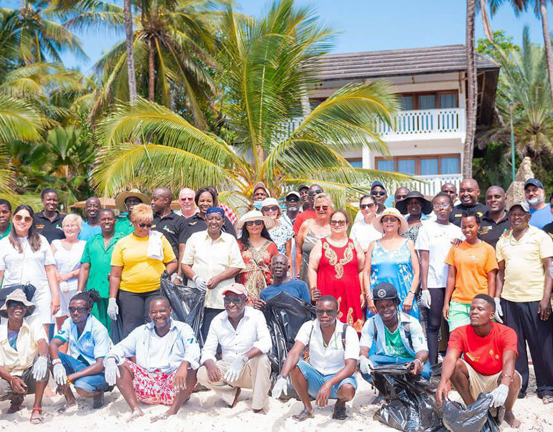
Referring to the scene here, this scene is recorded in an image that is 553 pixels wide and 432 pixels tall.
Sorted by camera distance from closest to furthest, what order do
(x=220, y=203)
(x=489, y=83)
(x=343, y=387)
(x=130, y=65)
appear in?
(x=343, y=387), (x=220, y=203), (x=130, y=65), (x=489, y=83)

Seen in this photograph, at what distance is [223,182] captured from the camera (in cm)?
1074

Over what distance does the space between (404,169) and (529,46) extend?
8665 mm

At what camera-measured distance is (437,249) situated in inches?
248

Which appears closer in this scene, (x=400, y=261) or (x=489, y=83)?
(x=400, y=261)

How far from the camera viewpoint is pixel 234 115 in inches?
441

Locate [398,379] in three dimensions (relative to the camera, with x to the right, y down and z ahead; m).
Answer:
(1.07, 1.44, 5.29)

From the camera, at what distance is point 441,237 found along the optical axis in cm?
634

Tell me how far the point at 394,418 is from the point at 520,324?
160cm

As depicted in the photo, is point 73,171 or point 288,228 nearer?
point 288,228

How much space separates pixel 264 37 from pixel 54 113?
13110mm

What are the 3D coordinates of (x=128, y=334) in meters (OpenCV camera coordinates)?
(-1.49, 1.19, 6.23)

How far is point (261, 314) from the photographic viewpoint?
5.89 metres

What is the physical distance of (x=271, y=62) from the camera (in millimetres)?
10618

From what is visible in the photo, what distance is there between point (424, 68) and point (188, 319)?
14.6 metres

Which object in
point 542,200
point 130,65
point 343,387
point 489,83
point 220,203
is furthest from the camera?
point 489,83

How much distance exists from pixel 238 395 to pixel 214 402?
271mm

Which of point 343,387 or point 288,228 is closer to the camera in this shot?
point 343,387

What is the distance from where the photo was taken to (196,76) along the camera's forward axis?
20.5 m

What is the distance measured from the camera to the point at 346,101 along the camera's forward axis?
10.8 metres

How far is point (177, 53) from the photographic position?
66.1 ft

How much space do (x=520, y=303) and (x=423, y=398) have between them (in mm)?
1397

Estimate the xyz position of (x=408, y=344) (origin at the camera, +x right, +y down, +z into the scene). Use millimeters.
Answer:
(1171, 1140, 5371)
